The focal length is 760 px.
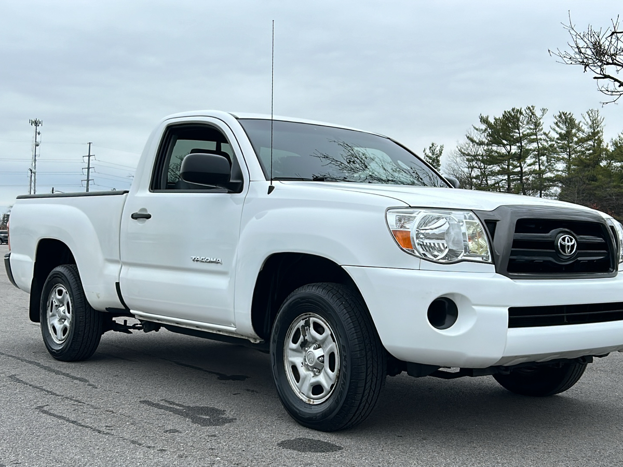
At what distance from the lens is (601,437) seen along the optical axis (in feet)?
13.9

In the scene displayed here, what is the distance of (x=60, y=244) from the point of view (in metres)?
6.85

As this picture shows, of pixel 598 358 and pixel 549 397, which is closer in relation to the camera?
pixel 549 397

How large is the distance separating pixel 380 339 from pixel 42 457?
177cm

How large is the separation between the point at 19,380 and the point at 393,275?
3.24 metres

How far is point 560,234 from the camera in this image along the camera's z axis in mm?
4102

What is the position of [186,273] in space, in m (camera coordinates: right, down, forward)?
(-0.85, 0.27, 5.18)

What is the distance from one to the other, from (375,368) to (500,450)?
776 millimetres

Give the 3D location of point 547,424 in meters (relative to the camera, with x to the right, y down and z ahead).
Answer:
(1.43, 1.15, 4.57)

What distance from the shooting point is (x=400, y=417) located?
4656 millimetres

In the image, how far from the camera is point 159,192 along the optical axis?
5579 mm

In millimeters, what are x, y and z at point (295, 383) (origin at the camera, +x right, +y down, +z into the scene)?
(-95, 873, 4437)

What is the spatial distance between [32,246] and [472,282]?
181 inches

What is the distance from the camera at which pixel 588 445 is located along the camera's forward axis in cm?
408

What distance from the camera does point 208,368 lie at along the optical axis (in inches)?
250

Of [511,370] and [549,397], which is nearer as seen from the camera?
[511,370]

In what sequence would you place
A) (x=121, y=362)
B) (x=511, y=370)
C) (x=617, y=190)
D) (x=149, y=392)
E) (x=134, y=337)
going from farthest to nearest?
(x=617, y=190) > (x=134, y=337) > (x=121, y=362) > (x=149, y=392) > (x=511, y=370)

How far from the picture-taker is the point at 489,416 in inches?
187

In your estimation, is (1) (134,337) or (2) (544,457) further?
(1) (134,337)

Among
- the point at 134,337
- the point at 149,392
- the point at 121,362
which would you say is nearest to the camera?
the point at 149,392

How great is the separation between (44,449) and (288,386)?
4.46ft

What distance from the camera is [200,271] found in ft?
16.6

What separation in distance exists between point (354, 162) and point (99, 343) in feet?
10.5
